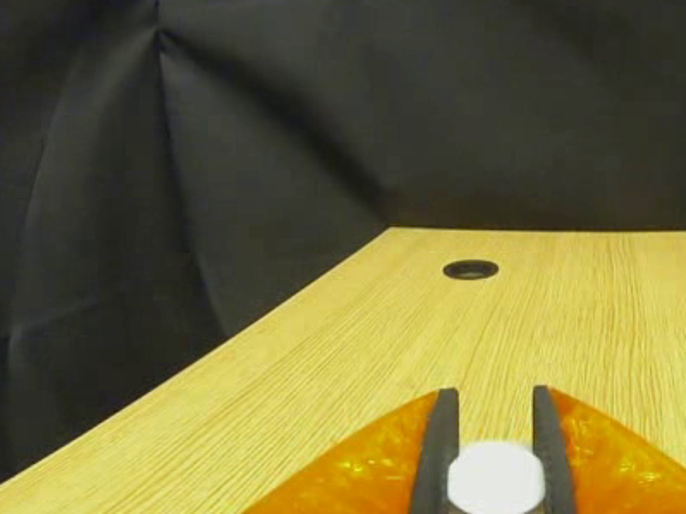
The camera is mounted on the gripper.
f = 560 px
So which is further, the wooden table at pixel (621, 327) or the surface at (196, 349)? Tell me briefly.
The surface at (196, 349) is deeper.
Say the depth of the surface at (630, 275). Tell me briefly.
It's about 47.5 centimetres away.
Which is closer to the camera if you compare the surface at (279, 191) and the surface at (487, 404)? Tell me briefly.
The closer one is the surface at (487, 404).
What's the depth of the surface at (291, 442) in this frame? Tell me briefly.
Close to 29.8 centimetres.
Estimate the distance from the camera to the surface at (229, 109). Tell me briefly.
65.1 centimetres or so.
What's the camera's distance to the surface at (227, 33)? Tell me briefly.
Around 61.0 centimetres.
